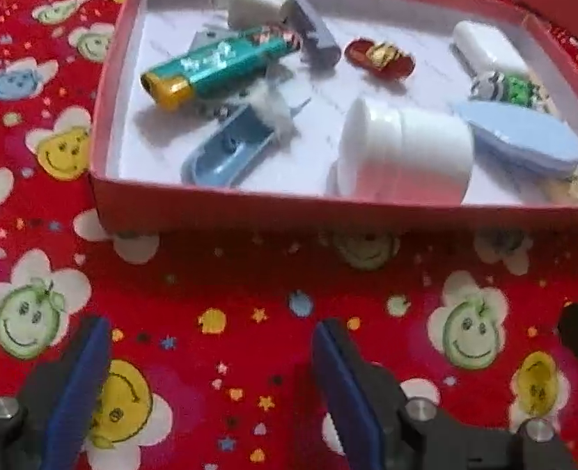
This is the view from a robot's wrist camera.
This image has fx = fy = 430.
[request] Let me know the depth of the surface at (388, 231). (in metres)
[reply] around 0.155 metres
[request] Let me know the depth of the surface at (556, 208). (in metres)
[reply] around 0.153 metres
[request] Let me know the depth of the surface at (408, 287). (in metres)
[reply] around 0.156 metres
[request] Let me know the depth of the surface at (74, 455). (in metres)
[reply] around 0.076 metres
[request] Let me know the depth of the surface at (216, 314). (in metres)
[reply] around 0.138 metres
